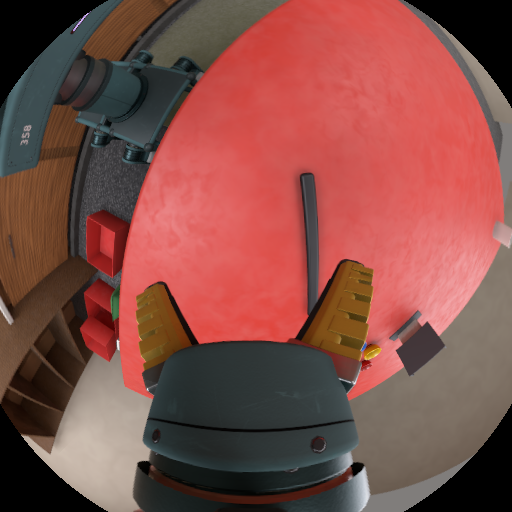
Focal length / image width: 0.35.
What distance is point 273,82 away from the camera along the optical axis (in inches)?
6.57

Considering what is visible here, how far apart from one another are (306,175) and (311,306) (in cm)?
24.4

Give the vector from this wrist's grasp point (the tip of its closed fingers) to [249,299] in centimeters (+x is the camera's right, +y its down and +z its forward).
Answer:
(-1.0, 6.1, 22.2)

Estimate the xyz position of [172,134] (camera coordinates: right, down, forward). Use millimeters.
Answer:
(-123, -179, 200)

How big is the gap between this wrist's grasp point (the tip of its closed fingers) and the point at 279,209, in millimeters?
175

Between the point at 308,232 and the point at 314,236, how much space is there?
0.48 inches

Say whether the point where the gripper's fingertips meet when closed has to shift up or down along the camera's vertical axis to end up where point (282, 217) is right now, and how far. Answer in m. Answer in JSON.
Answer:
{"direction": "up", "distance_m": 0.082}

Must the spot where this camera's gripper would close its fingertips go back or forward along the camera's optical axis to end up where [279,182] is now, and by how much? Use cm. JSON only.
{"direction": "forward", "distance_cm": 12.4}

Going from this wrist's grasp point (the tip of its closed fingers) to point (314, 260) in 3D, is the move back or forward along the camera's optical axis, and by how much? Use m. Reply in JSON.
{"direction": "forward", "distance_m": 0.170}

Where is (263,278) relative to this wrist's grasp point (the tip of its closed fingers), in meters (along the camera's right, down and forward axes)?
(0.016, 0.017, 0.200)

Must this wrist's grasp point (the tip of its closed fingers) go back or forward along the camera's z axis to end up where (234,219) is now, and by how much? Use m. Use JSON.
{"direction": "forward", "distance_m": 0.149}

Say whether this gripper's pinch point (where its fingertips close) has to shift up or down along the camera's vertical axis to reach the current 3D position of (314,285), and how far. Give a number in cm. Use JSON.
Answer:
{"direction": "down", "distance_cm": 3.1}

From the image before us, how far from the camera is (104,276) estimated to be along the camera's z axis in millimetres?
1232

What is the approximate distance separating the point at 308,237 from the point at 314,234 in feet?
0.035

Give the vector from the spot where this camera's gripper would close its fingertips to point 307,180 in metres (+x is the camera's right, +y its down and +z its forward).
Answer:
(0.075, -0.129, 0.111)

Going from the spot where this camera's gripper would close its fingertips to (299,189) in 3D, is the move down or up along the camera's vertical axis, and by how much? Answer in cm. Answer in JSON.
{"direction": "up", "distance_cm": 12.1}

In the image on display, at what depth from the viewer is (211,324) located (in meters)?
0.374

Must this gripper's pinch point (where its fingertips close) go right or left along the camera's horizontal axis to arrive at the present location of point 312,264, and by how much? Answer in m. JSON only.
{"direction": "right", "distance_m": 0.098}

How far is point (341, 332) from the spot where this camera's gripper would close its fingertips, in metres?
0.069

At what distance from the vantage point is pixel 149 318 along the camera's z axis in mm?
80
